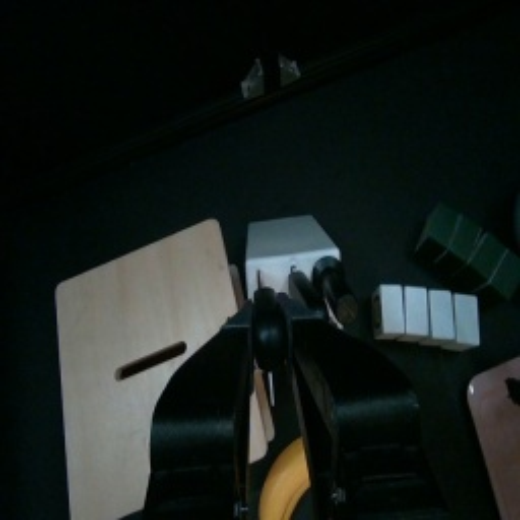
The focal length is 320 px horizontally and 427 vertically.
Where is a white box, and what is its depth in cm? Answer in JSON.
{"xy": [386, 301], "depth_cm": 31.6}
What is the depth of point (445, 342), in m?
0.313
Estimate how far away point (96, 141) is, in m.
0.399
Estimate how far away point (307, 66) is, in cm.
40.2
